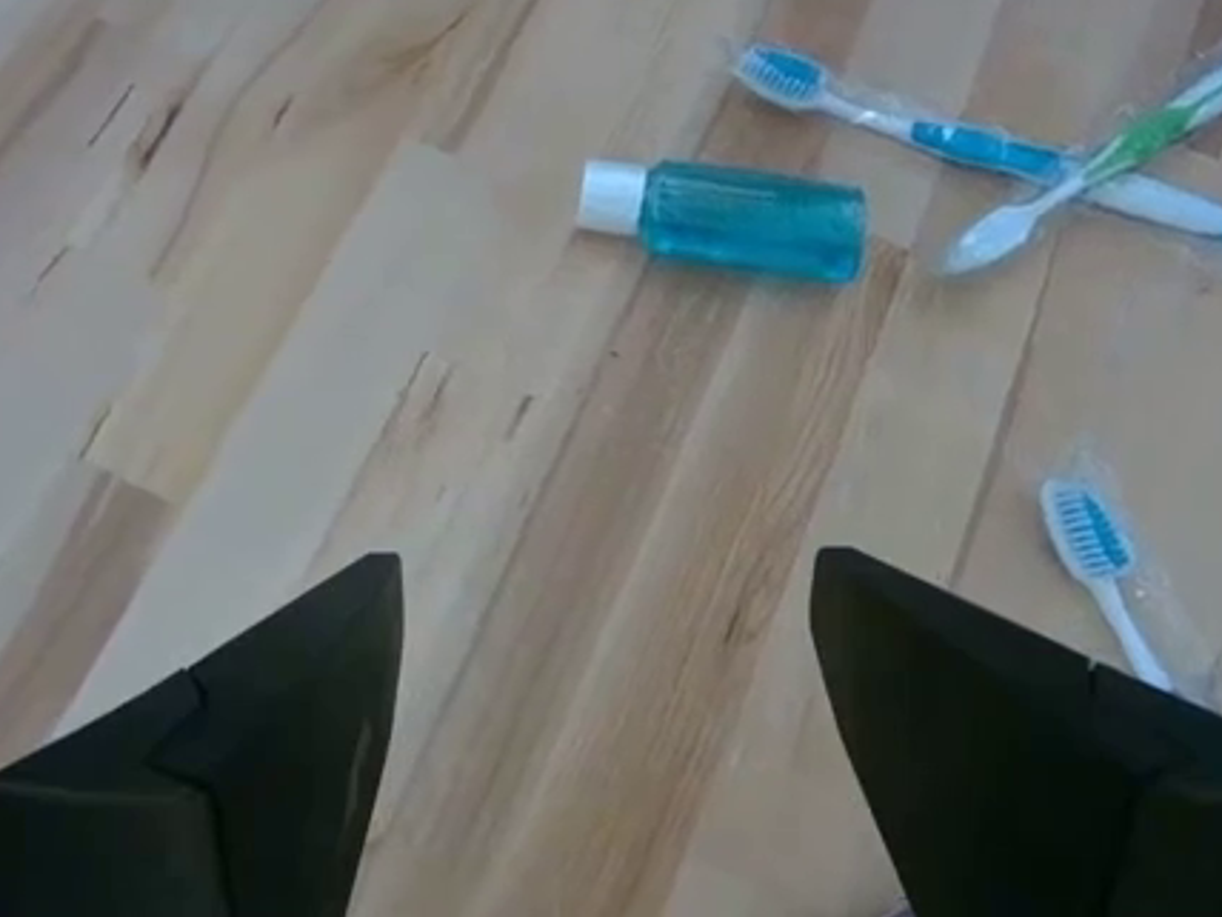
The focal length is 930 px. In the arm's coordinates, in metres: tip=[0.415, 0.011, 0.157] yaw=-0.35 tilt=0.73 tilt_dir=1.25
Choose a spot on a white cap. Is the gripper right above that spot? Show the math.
White cap: at (615, 178)
Spot straight below the gripper: (586, 699)
Offset right in the picture ~ 0.012 m
Offset up in the picture ~ 0.158 m
Picture right, in the arm's axes = (cos(yaw), sin(yaw)) = (cos(-0.35), sin(-0.35)) = (0.939, -0.343)
Picture up, in the arm's axes = (-sin(yaw), cos(yaw)) = (0.343, 0.939)
Move = offset right * picture right + offset up * picture up = 0.012 * (0.939, -0.343) + 0.158 * (0.343, 0.939) = (0.065, 0.144) m
New position = tip + move = (0.415, 0.011) + (0.065, 0.144) = (0.480, 0.155) m
Length of the move = sqrt(0.065**2 + 0.144**2) = 0.158 m
Lined up (within 0.02 m)? 0.158 >= 0.02, so no
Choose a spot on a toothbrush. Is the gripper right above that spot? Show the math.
Toothbrush: at (778, 75)
Spot straight below the gripper: (586, 699)
Offset right in the picture ~ 0.068 m
Offset up in the picture ~ 0.201 m
Picture right, in the arm's axes = (cos(yaw), sin(yaw)) = (cos(-0.35), sin(-0.35)) = (0.939, -0.343)
Picture up, in the arm's axes = (-sin(yaw), cos(yaw)) = (0.343, 0.939)
Move = offset right * picture right + offset up * picture up = 0.068 * (0.939, -0.343) + 0.201 * (0.343, 0.939) = (0.133, 0.165) m
New position = tip + move = (0.415, 0.011) + (0.133, 0.165) = (0.548, 0.176) m
Length of the move = sqrt(0.133**2 + 0.165**2) = 0.212 m
Lined up (within 0.02 m)? 0.212 >= 0.02, so no
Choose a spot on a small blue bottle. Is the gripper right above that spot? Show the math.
Small blue bottle: at (729, 218)
Spot straight below the gripper: (586, 699)
Offset right in the picture ~ 0.047 m
Offset up in the picture ~ 0.144 m
Picture right, in the arm's axes = (cos(yaw), sin(yaw)) = (cos(-0.35), sin(-0.35)) = (0.939, -0.343)
Picture up, in the arm's axes = (-sin(yaw), cos(yaw)) = (0.343, 0.939)
Move = offset right * picture right + offset up * picture up = 0.047 * (0.939, -0.343) + 0.144 * (0.343, 0.939) = (0.094, 0.119) m
New position = tip + move = (0.415, 0.011) + (0.094, 0.119) = (0.509, 0.130) m
Length of the move = sqrt(0.094**2 + 0.119**2) = 0.152 m
Lined up (within 0.02 m)? 0.152 >= 0.02, so no
